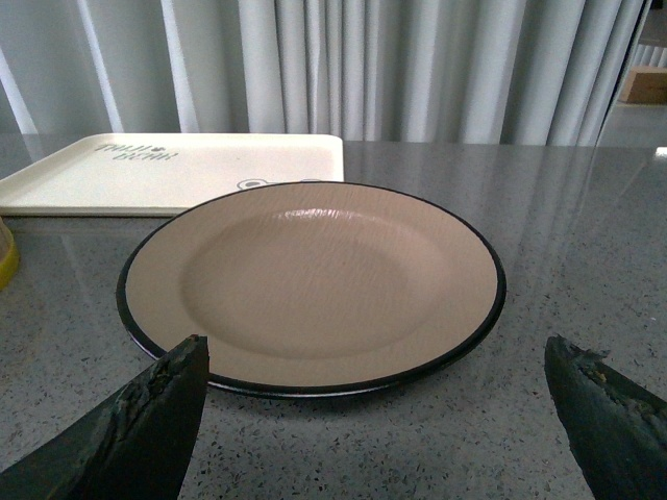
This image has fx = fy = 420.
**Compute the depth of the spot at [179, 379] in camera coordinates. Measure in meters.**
0.085 m

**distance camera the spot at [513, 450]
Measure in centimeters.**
19.1 cm

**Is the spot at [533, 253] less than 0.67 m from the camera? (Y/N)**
Y

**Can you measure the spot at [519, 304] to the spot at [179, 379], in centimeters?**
26.1 cm

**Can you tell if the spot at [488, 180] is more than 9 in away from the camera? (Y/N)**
Y

